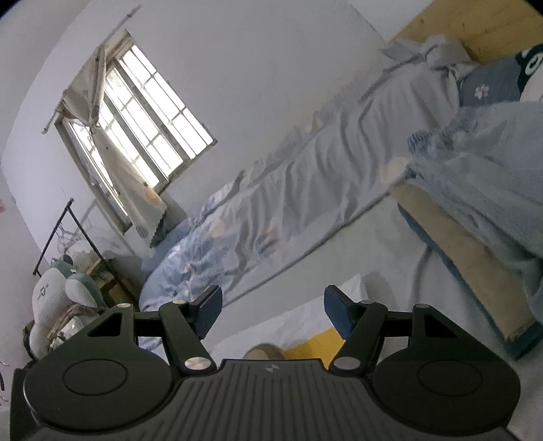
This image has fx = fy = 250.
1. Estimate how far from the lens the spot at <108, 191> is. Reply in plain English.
The spot at <108, 191> appears at a camera distance of 1.6 m.
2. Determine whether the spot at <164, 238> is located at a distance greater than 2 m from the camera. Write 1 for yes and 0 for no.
0
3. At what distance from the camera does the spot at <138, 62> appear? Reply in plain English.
The spot at <138, 62> has a depth from the camera of 1.4 m.
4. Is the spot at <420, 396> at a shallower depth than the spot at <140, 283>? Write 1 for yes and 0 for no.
1
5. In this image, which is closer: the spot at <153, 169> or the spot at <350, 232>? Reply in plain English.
Looking at the spot at <153, 169> and the spot at <350, 232>, what sits nearer the lens is the spot at <350, 232>.
